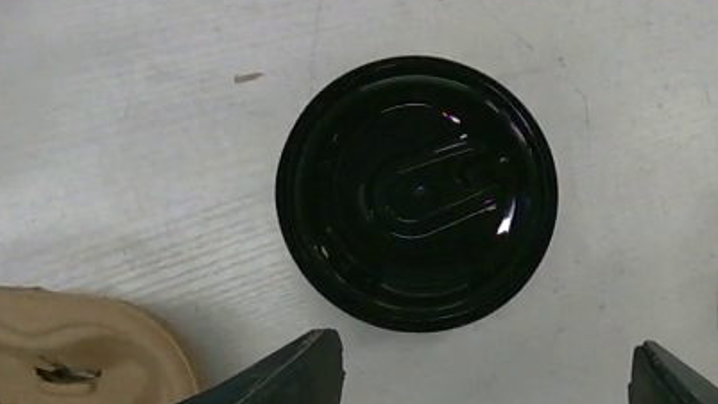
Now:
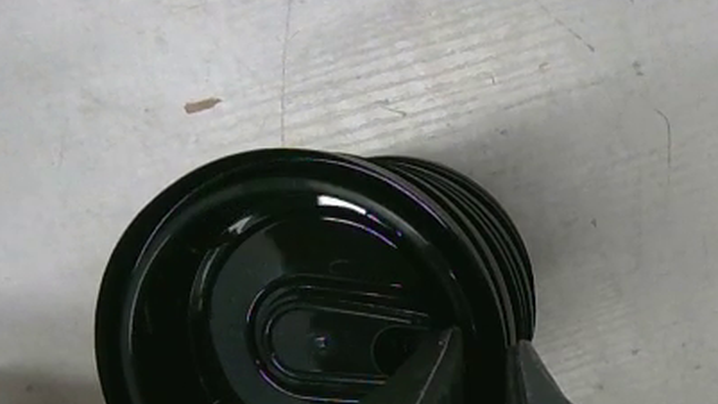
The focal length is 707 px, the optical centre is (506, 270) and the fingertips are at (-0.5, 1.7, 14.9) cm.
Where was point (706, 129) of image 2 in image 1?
[609, 102]
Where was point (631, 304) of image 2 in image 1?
[571, 225]
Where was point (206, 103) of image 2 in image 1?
[252, 76]
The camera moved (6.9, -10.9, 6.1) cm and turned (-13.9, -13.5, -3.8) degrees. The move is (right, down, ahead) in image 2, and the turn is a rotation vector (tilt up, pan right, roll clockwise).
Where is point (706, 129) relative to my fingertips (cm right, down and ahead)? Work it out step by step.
Same point in image 1: (609, 102)
Lens distortion: small
With the camera's turn undone = (609, 102) rotated by (13.9, 13.5, 3.8) degrees = (829, -100)
Parallax in y = -100 − 129 = -229 px
Pixels from centre = -100 − 270 = -370 px
Depth = (focal length × move down − pixels from centre × move ahead) ÷ parallax = (707 × (-10.9) − (-370) × 6.1) ÷ (-229) = (-7706.3 − (-2257)) ÷ (-229) = -5449.3 ÷ (-229) = 23.8 cm
Right of the camera = (x − centre x) × depth ÷ focal length = (706 − 506) × 23.8 ÷ 707 = 6.7 cm
Down from the camera = (y − centre y) × depth ÷ focal length = (129 − 270) × 23.8 ÷ 707 = -4.7 cm
Offset = (right, down, depth) − fingertips = (6.7, -4.7, 23.8) − (-0.5, 1.7, 14.9) = (7.2, -6.4, 8.9) cm
Between the fingers? no
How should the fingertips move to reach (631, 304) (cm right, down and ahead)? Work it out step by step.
Same point in image 1: (571, 225)
Lens distortion: small
With the camera's turn undone = (571, 225) rotated by (13.9, 13.5, 3.8) degrees = (764, 49)
Parallax in y = 49 − 304 = -255 px
Pixels from centre = 49 − 270 = -221 px
Depth = (focal length × move down − pixels from centre × move ahead) ÷ parallax = (707 × (-10.9) − (-221) × 6.1) ÷ (-255) = (-7706.3 − (-1348.1)) ÷ (-255) = -6358.2 ÷ (-255) = 24.9 cm
Right of the camera = (x − centre x) × depth ÷ focal length = (631 − 506) × 24.9 ÷ 707 = 4.4 cm
Down from the camera = (y − centre y) × depth ÷ focal length = (304 − 270) × 24.9 ÷ 707 = 1.2 cm
Offset = (right, down, depth) − fingertips = (4.4, 1.2, 24.9) − (-0.5, 1.7, 14.9) = (4.9, -0.5, 10.0) cm
Between the fingers? no
